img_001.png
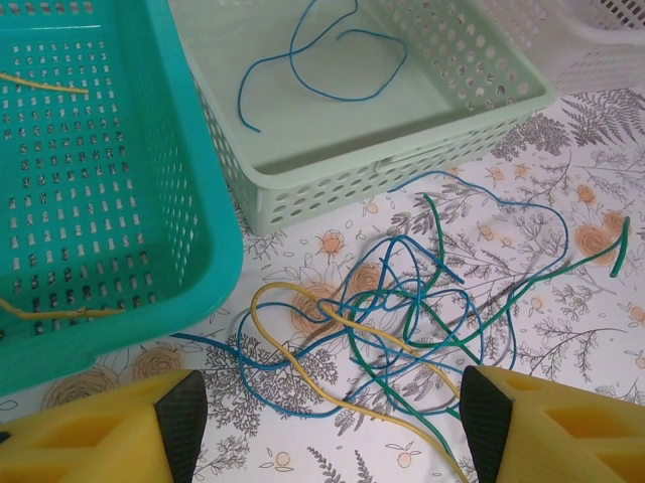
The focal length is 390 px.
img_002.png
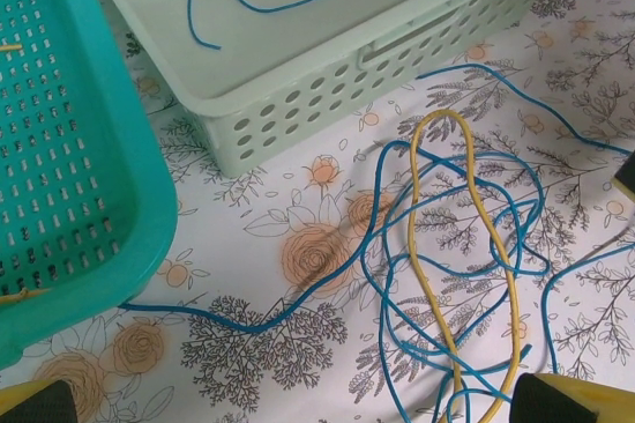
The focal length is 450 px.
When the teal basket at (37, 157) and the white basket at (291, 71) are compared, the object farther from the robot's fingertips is the teal basket.
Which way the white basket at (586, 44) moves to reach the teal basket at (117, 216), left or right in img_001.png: left.
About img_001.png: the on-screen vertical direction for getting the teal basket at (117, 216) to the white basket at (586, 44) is up
